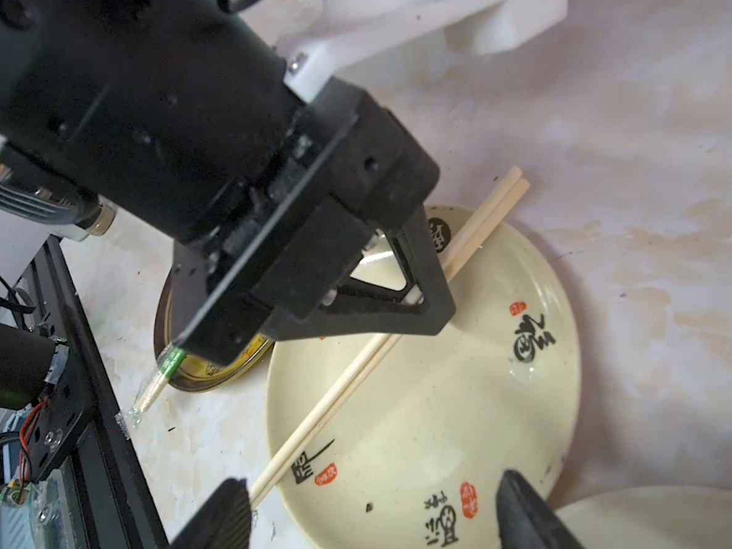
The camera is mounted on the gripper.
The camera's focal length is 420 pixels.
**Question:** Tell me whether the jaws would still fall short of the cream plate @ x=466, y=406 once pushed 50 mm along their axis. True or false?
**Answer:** true

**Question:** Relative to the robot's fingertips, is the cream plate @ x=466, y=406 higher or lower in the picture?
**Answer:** higher

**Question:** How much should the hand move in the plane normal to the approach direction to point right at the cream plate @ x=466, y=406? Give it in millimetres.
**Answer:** 39 to the right, then 40 down

